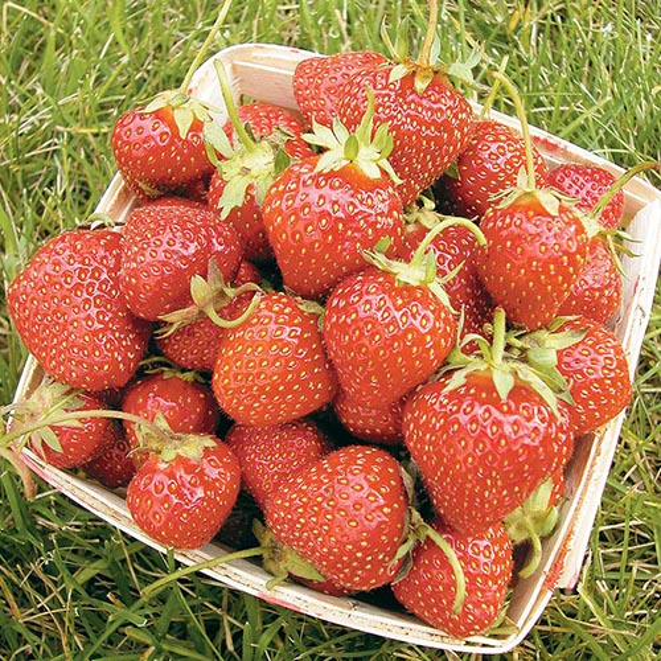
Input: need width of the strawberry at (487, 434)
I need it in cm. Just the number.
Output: 3.4
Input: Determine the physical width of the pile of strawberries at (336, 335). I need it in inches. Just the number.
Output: 5.4
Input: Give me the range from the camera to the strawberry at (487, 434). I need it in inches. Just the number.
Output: 12.5
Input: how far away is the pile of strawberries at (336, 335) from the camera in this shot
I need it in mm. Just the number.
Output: 328
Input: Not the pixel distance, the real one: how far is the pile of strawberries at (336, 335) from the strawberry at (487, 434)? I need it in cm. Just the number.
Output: 3.8
